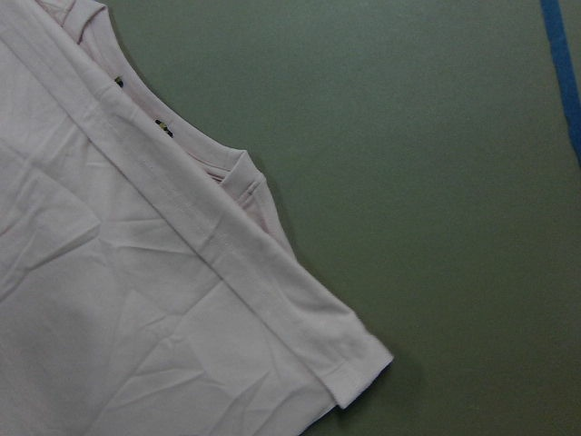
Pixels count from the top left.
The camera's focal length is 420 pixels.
**Question:** distance from camera to the point at column 298, row 282?
**Answer:** From the lens, the point at column 298, row 282 is about 27.8 cm away.

**Question:** How far is the point at column 190, row 40 from where the picture was taken?
**Answer:** The point at column 190, row 40 lies at roughly 29.2 cm from the camera.

**Question:** Identify whichever of the point at column 435, row 159 and the point at column 62, row 191 lies farther from the camera.
**Answer:** Of the point at column 435, row 159 and the point at column 62, row 191, the more remote from the camera is the point at column 62, row 191.

**Question:** Give me the depth of the point at column 323, row 102.
**Answer:** The distance between the camera and the point at column 323, row 102 comes out to 27.5 cm.

**Question:** Work out how far the point at column 426, row 161 is from the camera's viewpoint.
**Answer:** Along the camera's viewing axis, the point at column 426, row 161 is 26.3 cm out.

**Question:** Please verify whether the lens is less than 19 cm from the point at column 422, row 221.
**Answer:** No

